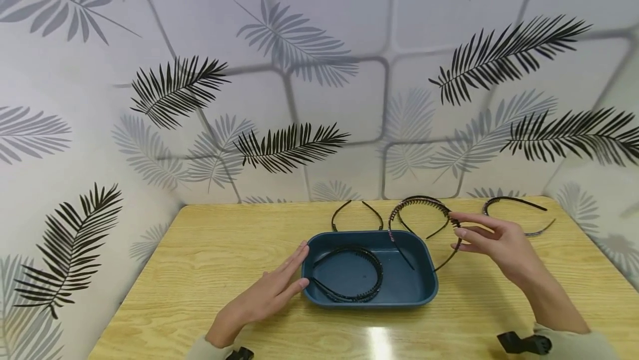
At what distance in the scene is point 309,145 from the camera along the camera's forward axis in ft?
1.983

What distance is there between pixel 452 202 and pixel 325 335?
469mm

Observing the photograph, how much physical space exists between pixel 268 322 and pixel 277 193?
13.65 inches

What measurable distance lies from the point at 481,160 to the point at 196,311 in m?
0.717

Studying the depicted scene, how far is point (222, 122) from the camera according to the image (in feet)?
1.862

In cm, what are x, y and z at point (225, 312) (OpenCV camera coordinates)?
(-14.9, 23.5, 41.5)

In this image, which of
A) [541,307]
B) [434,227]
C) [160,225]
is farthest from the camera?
[160,225]

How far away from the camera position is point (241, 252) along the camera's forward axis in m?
0.605

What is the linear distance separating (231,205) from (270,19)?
51.6cm

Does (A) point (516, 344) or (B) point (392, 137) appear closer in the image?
(A) point (516, 344)

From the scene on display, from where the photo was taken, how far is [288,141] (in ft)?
1.966

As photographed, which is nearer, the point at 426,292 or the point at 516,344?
the point at 516,344

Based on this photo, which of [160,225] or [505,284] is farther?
[160,225]

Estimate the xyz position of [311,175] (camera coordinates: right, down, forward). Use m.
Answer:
(-0.017, -0.015, 0.665)

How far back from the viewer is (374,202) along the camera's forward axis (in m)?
0.690

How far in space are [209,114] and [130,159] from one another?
0.222 meters

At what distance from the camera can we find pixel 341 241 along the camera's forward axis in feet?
1.900

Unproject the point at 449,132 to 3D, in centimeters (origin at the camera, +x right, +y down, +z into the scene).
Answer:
(28.3, -11.4, 55.5)

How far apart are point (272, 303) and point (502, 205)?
0.588 m

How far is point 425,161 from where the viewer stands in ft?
1.997

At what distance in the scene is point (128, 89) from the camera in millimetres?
509

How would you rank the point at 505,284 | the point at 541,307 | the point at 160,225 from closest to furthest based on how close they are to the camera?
the point at 541,307, the point at 505,284, the point at 160,225

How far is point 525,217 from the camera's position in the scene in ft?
1.974
